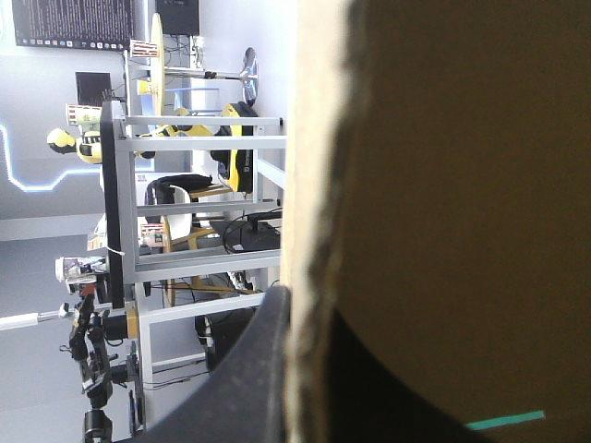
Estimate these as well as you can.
I'd like the distance from the camera to pixel column 112, row 144.
a) 1.66 meters
b) 0.85 meters
Answer: a
How much distance separates the camera from pixel column 269, row 262?
a) 2.12 meters
b) 0.99 meters
Answer: a
From where this photo was taken, how far away is pixel column 174, row 368?
a) 2.56 meters
b) 5.29 meters
Answer: a
What's the length of the vector from pixel column 104, row 142 to pixel column 269, row 262?
a) 0.26 meters
b) 0.48 meters
c) 0.89 meters
Answer: c
How far from the camera would you say pixel column 104, row 142 is?
a) 3.11 meters
b) 0.88 meters
c) 1.65 meters
Answer: c
Is pixel column 247, row 308 more distant from the camera than 2.9 meters?
a) Yes
b) No
Answer: b
Where along the depth axis is pixel column 131, row 422, counting from the camera?
a) 2.96 meters
b) 1.90 meters
c) 1.22 meters
Answer: b
In three-dimensional space, how far apart are pixel column 112, row 144 and pixel column 247, row 308?
a) 1.04 meters
b) 1.64 meters
Answer: a
